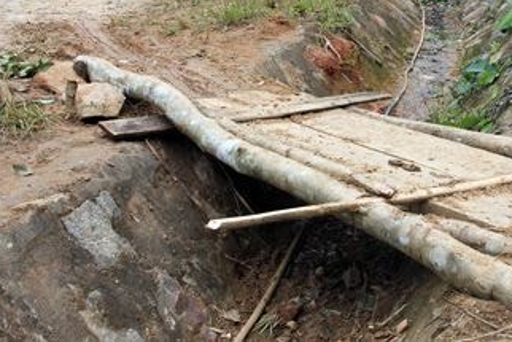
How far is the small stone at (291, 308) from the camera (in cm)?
295.5
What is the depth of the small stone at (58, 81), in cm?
387.7
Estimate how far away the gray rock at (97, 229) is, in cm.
274.6
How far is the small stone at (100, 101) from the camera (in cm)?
346.5
